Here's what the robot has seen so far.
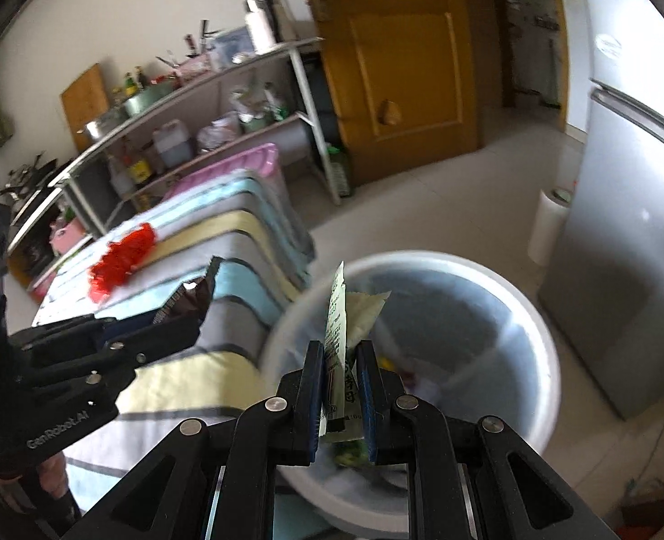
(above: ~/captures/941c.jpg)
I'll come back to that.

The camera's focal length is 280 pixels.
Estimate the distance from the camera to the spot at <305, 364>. Somewhere near 0.100 meters.
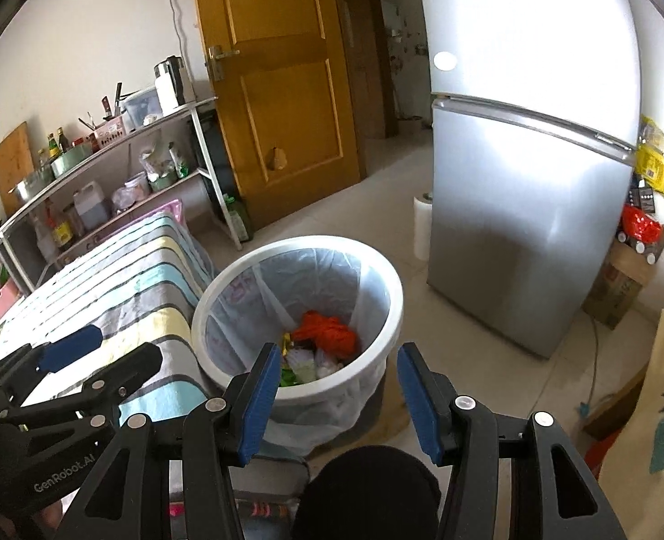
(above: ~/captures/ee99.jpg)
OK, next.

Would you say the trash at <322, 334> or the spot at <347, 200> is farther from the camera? That's the spot at <347, 200>.
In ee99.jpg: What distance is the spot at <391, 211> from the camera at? That's 1.392 meters.
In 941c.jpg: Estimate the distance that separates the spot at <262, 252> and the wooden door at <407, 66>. Best guess: 1.157 meters.
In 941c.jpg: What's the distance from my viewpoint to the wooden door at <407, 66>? It's about 0.960 meters away.
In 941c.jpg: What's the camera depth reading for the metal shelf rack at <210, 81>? 0.767 meters or so.
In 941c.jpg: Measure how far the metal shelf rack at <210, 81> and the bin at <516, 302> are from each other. Roughly 1.089 meters.
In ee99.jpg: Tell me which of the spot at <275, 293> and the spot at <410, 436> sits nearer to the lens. Looks like the spot at <275, 293>.
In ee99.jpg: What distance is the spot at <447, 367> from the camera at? Looks like 0.680 meters.
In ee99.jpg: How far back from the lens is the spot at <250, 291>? Around 0.390 meters.
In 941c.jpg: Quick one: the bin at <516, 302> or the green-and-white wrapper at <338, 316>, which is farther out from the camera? The more distant is the bin.
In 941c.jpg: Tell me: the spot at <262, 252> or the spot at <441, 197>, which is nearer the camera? Should be the spot at <262, 252>.
